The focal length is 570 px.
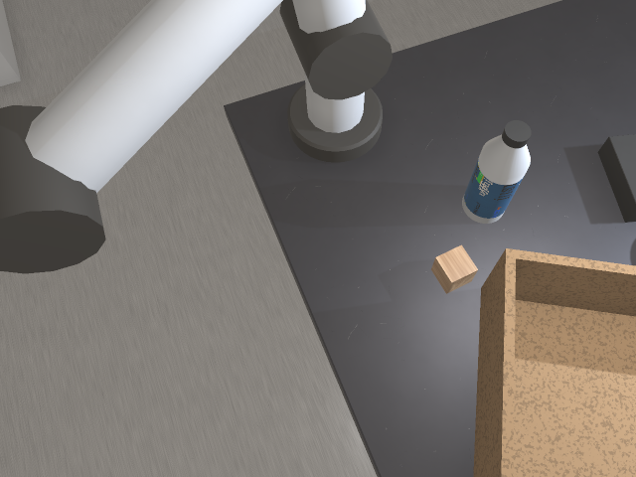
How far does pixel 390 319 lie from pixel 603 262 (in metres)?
0.257

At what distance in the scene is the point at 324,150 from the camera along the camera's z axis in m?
0.788

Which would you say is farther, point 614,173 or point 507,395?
point 614,173

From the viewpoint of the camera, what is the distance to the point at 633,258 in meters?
0.735

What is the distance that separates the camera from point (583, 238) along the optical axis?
0.751 meters

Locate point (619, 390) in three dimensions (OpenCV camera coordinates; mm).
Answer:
(361, 182, 658)

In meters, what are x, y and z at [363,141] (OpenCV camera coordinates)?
(0.064, -0.136, 0.790)

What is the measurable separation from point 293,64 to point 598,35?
3.226 ft

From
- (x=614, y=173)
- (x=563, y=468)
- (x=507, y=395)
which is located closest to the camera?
(x=507, y=395)

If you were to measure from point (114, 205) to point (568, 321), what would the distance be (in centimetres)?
118.9

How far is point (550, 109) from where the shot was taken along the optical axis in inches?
33.43

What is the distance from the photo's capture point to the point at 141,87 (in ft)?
1.645

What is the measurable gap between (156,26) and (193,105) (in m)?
1.193

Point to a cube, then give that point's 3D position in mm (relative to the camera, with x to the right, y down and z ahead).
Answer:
(453, 269), at (169, 39, 695)

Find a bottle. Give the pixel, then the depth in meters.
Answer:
[498, 173], 0.661 meters

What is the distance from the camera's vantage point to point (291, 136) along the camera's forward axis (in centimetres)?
82.9

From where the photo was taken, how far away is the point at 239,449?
48.54 inches

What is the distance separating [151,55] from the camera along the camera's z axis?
19.59 inches

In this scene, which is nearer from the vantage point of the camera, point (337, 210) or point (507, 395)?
point (507, 395)
